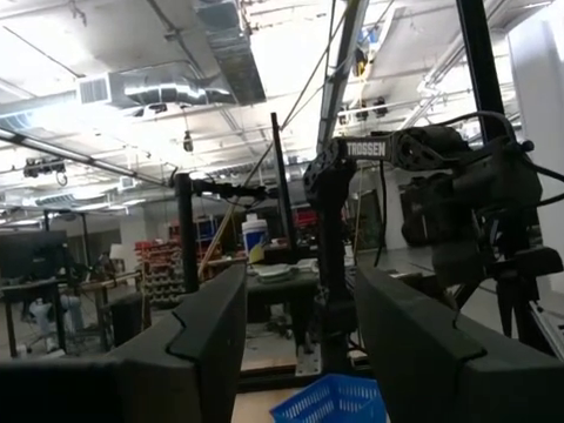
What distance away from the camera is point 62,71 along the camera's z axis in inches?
122.98

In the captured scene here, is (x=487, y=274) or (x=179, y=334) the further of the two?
(x=487, y=274)

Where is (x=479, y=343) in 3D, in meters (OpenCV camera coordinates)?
(0.033, 0.022, 0.064)

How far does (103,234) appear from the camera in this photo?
4445 mm

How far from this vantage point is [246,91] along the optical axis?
3.44 metres

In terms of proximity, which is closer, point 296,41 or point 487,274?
point 487,274

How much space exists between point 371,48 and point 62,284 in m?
3.55

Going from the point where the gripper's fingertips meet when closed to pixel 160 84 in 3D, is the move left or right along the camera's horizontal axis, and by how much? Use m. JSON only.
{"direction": "left", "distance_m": 1.054}

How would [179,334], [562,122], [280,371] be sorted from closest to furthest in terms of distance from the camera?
[179,334] < [280,371] < [562,122]

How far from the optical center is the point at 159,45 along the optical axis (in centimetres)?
302.0

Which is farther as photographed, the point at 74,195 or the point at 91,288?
the point at 74,195

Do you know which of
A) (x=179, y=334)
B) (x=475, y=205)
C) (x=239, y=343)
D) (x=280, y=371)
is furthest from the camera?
(x=280, y=371)

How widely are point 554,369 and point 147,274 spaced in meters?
4.11

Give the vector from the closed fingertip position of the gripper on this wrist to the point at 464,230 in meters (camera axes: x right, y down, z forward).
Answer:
(0.208, 0.003, 0.343)

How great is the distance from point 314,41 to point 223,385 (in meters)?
3.48

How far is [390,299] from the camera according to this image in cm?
8.3

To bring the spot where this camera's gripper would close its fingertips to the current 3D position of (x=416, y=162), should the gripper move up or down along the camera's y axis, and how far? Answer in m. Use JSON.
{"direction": "up", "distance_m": 0.082}

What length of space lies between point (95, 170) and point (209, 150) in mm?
1399

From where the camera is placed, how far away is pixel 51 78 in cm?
317.6

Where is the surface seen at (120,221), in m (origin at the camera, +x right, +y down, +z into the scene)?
(-1.952, 0.121, 4.512)

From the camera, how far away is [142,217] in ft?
15.02

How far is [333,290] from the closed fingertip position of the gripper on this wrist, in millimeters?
600

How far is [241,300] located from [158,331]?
0.03 m

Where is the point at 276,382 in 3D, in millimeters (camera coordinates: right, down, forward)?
(-11, 338, 746)

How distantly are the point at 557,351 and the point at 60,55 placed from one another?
351.8cm

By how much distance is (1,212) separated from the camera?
14.094 ft

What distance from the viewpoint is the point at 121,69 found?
3235 mm
